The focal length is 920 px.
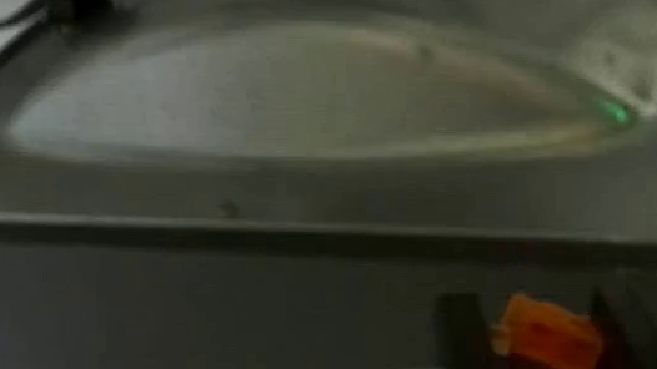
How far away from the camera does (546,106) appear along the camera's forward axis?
0.257m

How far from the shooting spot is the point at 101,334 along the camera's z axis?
0.287 m

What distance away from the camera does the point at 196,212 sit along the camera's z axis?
261 millimetres

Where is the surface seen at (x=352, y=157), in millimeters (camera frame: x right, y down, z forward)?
(7, -8, 266)

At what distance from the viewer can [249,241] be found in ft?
0.808

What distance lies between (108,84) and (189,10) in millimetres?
52

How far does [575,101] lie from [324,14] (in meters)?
0.102

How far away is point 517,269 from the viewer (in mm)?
215

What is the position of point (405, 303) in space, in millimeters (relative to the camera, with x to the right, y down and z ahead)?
(20, 31, 235)

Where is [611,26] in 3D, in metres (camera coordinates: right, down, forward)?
(0.088, -0.049, 0.285)

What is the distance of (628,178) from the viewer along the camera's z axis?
228 millimetres

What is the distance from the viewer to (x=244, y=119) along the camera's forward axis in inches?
11.52

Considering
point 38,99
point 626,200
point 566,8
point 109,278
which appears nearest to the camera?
point 626,200

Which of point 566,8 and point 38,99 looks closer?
point 566,8

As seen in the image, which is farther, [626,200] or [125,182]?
[125,182]

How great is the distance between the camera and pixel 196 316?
26.6cm

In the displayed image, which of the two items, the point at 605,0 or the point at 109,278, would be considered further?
the point at 605,0

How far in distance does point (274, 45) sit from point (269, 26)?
0.50 inches

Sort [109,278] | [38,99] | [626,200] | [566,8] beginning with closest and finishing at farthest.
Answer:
1. [626,200]
2. [109,278]
3. [566,8]
4. [38,99]

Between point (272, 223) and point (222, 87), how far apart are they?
0.074m

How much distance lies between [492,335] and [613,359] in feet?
0.069

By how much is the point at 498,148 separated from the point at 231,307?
87 mm

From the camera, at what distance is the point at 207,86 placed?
0.311 m
